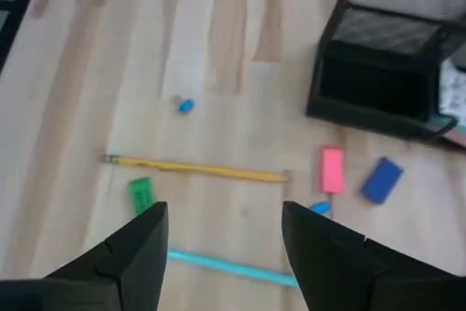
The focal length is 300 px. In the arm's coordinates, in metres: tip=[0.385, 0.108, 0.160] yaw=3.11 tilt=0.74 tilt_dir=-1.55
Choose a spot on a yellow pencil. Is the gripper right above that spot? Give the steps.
Yellow pencil: pixel (197, 169)
Going straight down, the gripper lands at: (223, 254)
Error right in the image ≈ -0.023 m
Error up in the image ≈ 0.078 m
Image right, in the arm's axes = (cos(yaw), sin(yaw)) = (cos(3.11), sin(3.11)) = (-1.000, 0.032)
Image up, in the arm's axes = (-sin(yaw), cos(yaw)) = (-0.032, -1.000)
Move = error right × image right + error up × image up = -0.023 × (-1.000, 0.032) + 0.078 × (-0.032, -1.000) = (0.021, -0.079) m
Target = tip + move = (0.385, 0.108) + (0.021, -0.079) = (0.406, 0.029) m
Distance to move = √(0.021² + (-0.079)²) = 0.082 m
Lined up (within 0.02 m)? 0.082 ≥ 0.02, so no
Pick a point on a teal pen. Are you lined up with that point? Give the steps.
Teal pen: pixel (227, 266)
Going straight down, the gripper lands at: (223, 254)
Error right in the image ≈ 0.003 m
Error up in the image ≈ -0.011 m
Image right, in the arm's axes = (cos(yaw), sin(yaw)) = (cos(3.11), sin(3.11)) = (-1.000, 0.032)
Image up, in the arm's axes = (-sin(yaw), cos(yaw)) = (-0.032, -1.000)
Move = error right × image right + error up × image up = 0.003 × (-1.000, 0.032) + (-0.011) × (-0.032, -1.000) = (-0.003, 0.011) m
Target = tip + move = (0.385, 0.108) + (-0.003, 0.011) = (0.382, 0.119) m
Distance to move = √((-0.003)² + 0.011²) = 0.011 m
Lined up (within 0.02 m)? 0.011 < 0.02, so yes
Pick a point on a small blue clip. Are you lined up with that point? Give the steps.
Small blue clip: pixel (184, 104)
Going straight down, the gripper lands at: (223, 254)
Error right in the image ≈ -0.039 m
Error up in the image ≈ 0.150 m
Image right, in the arm's axes = (cos(yaw), sin(yaw)) = (cos(3.11), sin(3.11)) = (-1.000, 0.032)
Image up, in the arm's axes = (-sin(yaw), cos(yaw)) = (-0.032, -1.000)
Move = error right × image right + error up × image up = -0.039 × (-1.000, 0.032) + 0.150 × (-0.032, -1.000) = (0.034, -0.151) m
Target = tip + move = (0.385, 0.108) + (0.034, -0.151) = (0.419, -0.043) m
Distance to move = √(0.034² + (-0.151)²) = 0.155 m
Lined up (within 0.02 m)? 0.155 ≥ 0.02, so no
